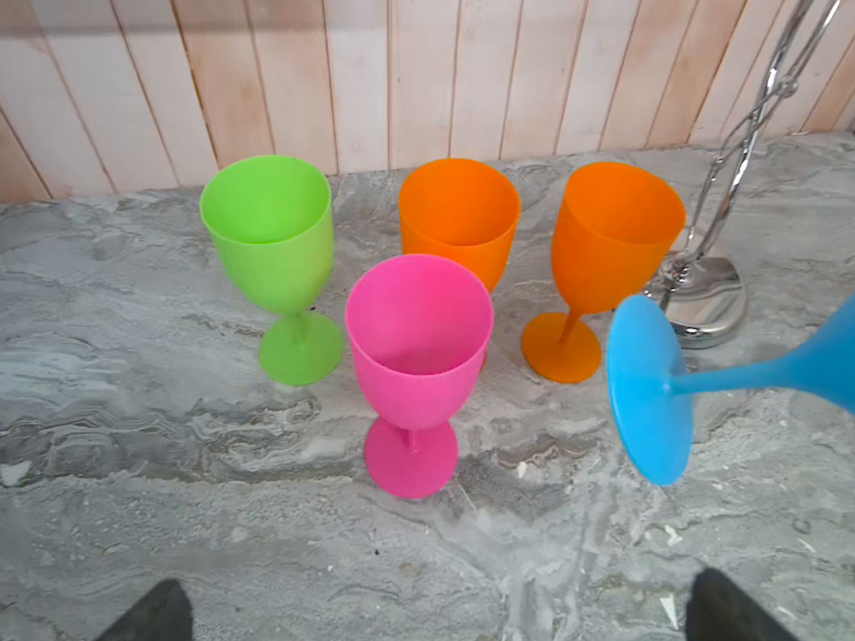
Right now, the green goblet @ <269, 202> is 337 mm from the gripper tips.
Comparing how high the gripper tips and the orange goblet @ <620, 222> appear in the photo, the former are lower.
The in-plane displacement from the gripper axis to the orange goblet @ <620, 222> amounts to 148 mm right and 40 mm down.
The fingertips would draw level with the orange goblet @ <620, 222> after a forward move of 327 mm.
